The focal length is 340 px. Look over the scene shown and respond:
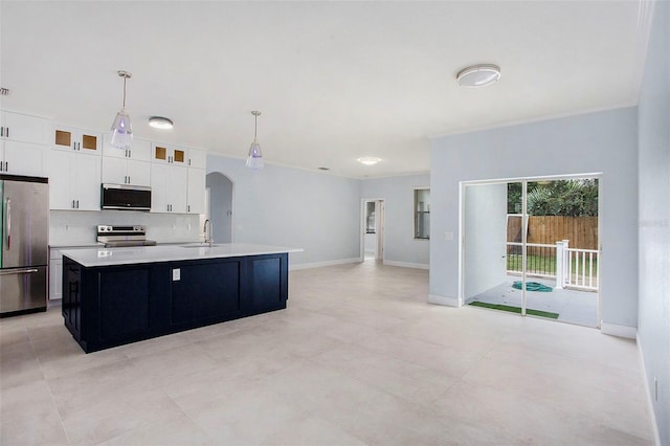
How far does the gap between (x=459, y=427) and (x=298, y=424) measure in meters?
1.02

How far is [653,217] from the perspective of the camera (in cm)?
222

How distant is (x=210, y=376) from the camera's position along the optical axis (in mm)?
2814

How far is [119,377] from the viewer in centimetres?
278

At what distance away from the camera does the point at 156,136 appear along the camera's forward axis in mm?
5785

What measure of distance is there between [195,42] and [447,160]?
12.8 ft

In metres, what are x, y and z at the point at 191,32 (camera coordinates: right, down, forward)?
(-1.11, -1.46, 2.60)

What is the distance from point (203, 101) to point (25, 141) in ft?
8.92

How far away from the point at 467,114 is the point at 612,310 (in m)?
2.91

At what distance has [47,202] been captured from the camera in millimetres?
4770

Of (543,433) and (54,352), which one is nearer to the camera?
(543,433)

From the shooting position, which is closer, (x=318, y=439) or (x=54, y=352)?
(x=318, y=439)

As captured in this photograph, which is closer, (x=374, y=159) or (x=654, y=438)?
(x=654, y=438)

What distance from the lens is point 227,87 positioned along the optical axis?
3.64 metres

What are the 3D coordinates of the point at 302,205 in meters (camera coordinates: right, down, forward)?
(-0.89, -0.47, 9.16)

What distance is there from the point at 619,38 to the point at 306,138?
4234mm

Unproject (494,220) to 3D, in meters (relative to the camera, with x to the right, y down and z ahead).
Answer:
(2.49, -0.04, 5.28)

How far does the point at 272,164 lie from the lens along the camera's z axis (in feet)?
27.5

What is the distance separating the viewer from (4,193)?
4406 millimetres

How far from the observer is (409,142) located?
6.04 meters

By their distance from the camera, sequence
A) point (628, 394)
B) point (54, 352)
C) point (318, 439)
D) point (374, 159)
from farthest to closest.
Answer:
point (374, 159) > point (54, 352) > point (628, 394) > point (318, 439)

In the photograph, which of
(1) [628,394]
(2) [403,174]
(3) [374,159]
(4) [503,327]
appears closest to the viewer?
(1) [628,394]

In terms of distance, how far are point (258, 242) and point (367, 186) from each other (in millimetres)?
4252
